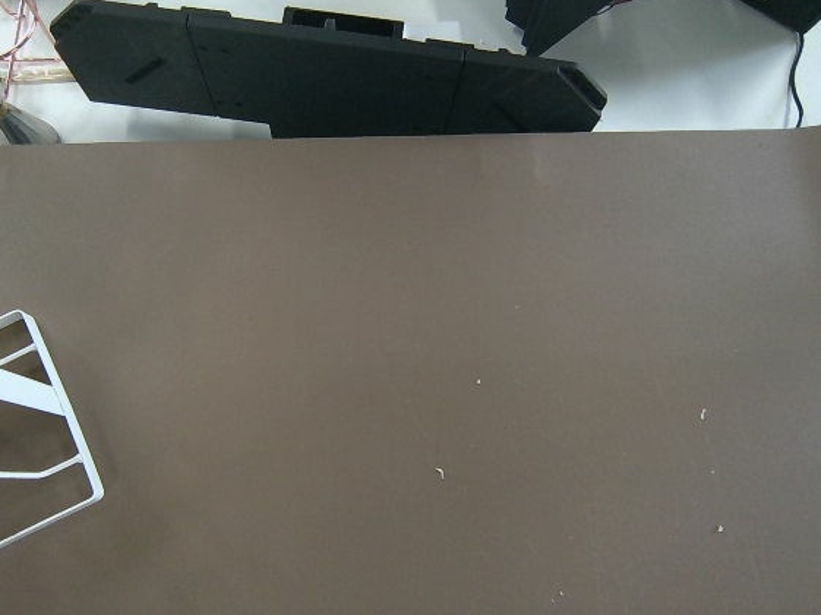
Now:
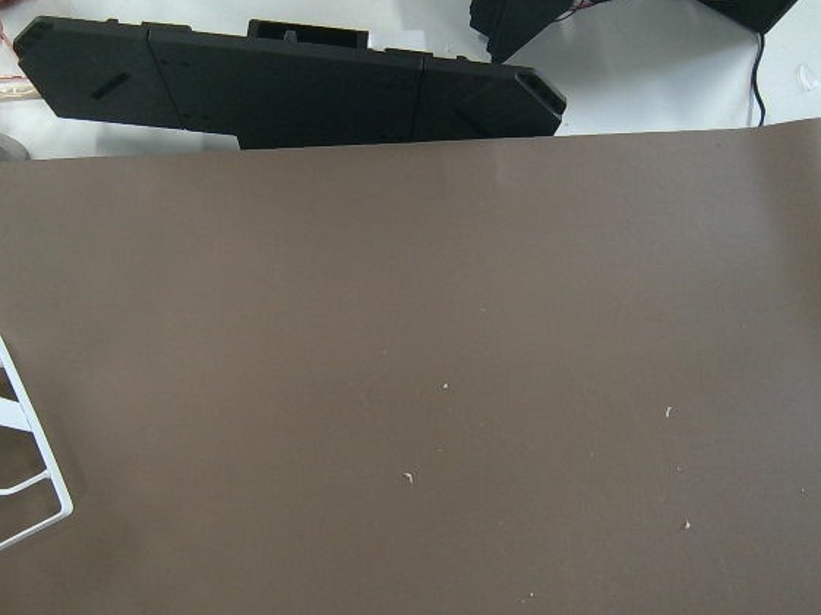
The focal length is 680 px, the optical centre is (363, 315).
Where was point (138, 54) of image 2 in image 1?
[176, 39]
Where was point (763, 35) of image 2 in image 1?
[802, 35]
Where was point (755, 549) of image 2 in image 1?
[788, 555]
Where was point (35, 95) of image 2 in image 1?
[68, 78]
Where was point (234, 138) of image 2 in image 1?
[267, 126]
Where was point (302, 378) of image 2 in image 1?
[334, 370]
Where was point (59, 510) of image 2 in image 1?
[90, 495]
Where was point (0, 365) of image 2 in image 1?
[34, 348]
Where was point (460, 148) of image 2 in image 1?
[497, 142]
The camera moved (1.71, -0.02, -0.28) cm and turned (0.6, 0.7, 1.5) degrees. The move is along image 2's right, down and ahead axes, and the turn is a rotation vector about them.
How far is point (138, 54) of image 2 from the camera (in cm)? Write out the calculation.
Match in image 1: (176, 39)
Lens distortion: small
With the camera's turn undone = (176, 39) rotated by (-0.6, -0.7, -1.5) degrees = (161, 51)
Shift in x = 161 - 138 = 23 px
Pixels from centre = 161 - 363 = -202 px
Depth = (focal length * move right - pixels from centre * move ahead) / shift = (680 * 1.71 - (-202) * (-0.28)) / 23 = (1162.8 - 56.56) / 23 = 1106.24 / 23 = 48.1 cm
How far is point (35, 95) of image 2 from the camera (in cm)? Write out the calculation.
Match in image 1: (68, 78)
Lens distortion: small
With the camera's turn undone = (68, 78) rotated by (-0.6, -0.7, -1.5) degrees = (53, 93)
Shift in x = 53 - 35 = 18 px
Pixels from centre = 53 - 363 = -310 px
Depth = (focal length * move right - pixels from centre * move ahead) / shift = (680 * 1.71 - (-310) * (-0.28)) / 18 = (1162.8 - 86.8) / 18 = 1076 / 18 = 59.8 cm
